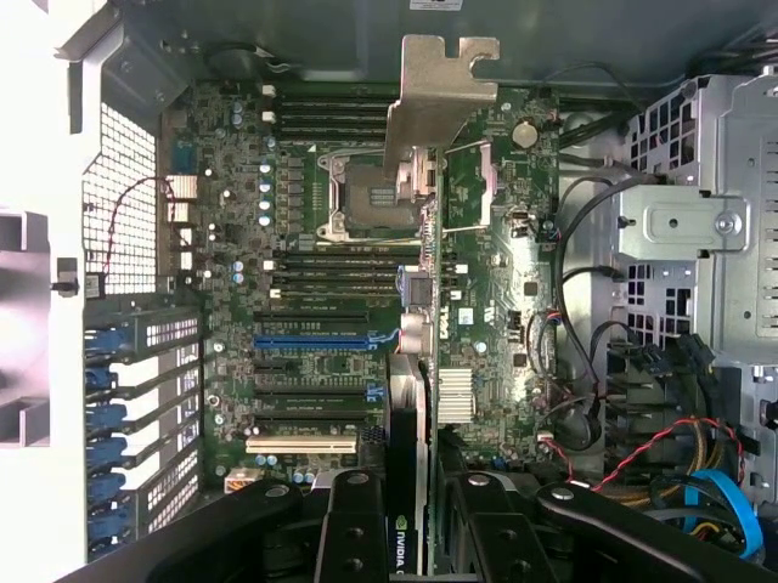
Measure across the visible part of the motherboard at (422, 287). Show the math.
Physical size ≈ 28.4 cm
Edges: (198, 287), (552, 287)
Size in the image = 552 - 198 = 354 px
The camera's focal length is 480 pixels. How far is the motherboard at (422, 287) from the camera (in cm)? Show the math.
Depth = focal length * physical size / size in the image = 480 * 28.4 / 354 = 38.5 cm
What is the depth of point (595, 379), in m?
0.36
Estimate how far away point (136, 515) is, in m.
0.28
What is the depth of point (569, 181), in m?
0.39
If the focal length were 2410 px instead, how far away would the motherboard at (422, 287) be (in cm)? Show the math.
Depth = focal length * physical size / size in the image = 2410 * 28.4 / 354 = 193.3 cm
